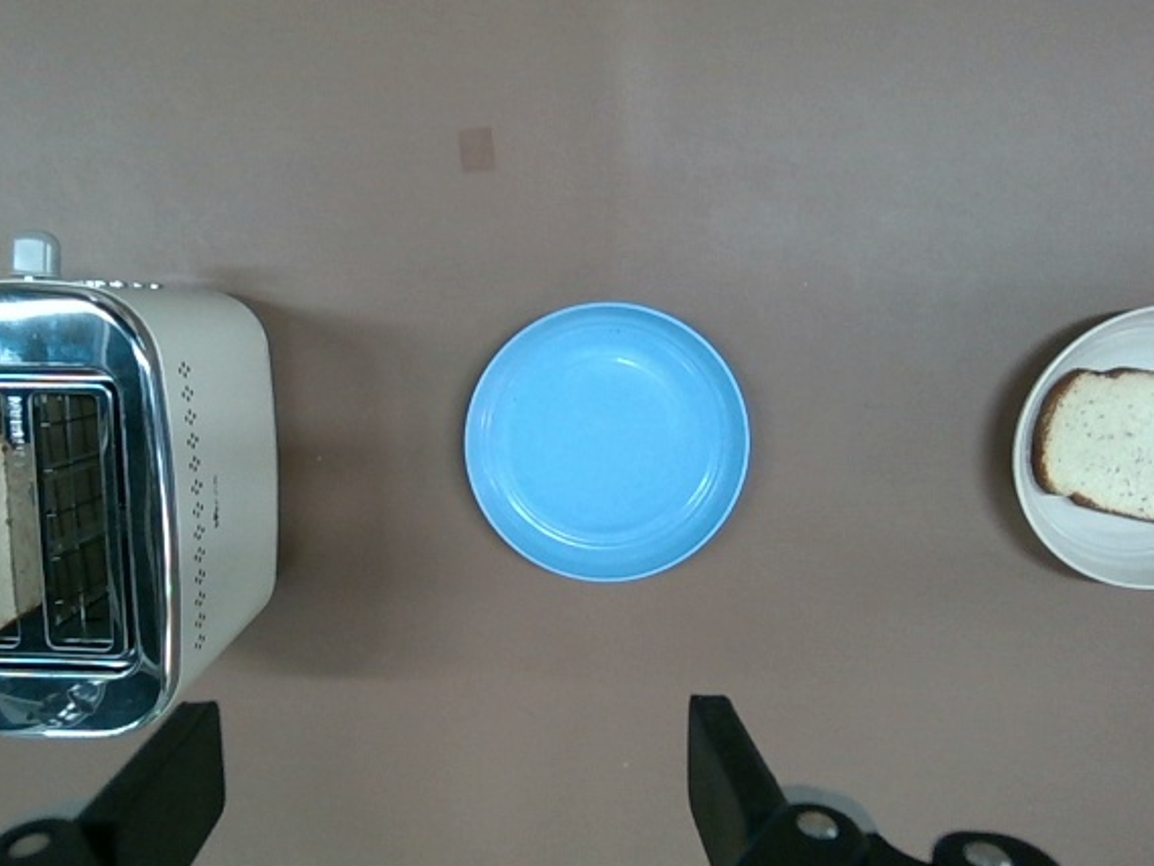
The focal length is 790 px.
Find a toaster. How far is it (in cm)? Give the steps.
Position in the image: (126, 391)
Opposite edges: (73, 281), (90, 734)
Size in the image = √((90 - 73)² + (734 - 281)²) = 453 px
True size ≈ 24.7 cm
Distance = focal length × true size / size in the image = 790 × 24.7 / 453 = 43.1 cm
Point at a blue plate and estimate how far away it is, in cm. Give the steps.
Position in the image: (606, 438)
Opposite edges: (466, 442), (748, 442)
Size in the image = 748 - 466 = 282 px
True size ≈ 19.8 cm
Distance = focal length × true size / size in the image = 790 × 19.8 / 282 = 55.5 cm
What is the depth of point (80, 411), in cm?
42.4
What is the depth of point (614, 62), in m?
0.540
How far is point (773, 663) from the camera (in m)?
0.593
